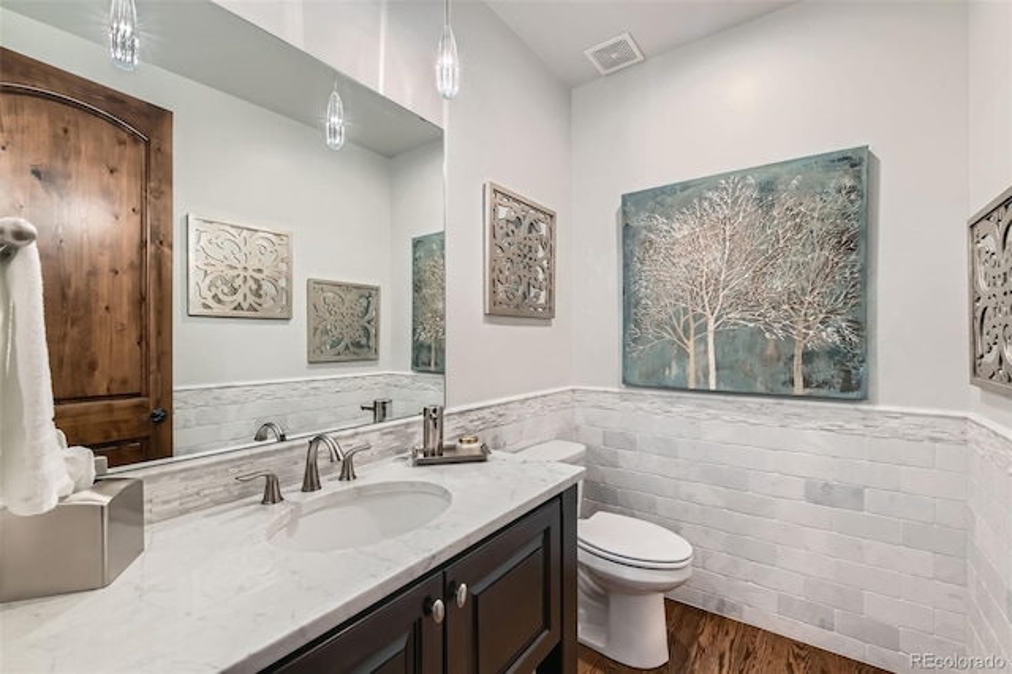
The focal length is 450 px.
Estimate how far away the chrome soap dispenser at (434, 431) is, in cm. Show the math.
Edges: (433, 405), (432, 457)
True size ~ 17.7 cm
Size in pixels = sqrt((433 - 432)**2 + (457 - 405)**2) = 52 px
Distance from the camera = focal length * true size / size in pixels = 450 * 17.7 / 52 = 153.2 cm
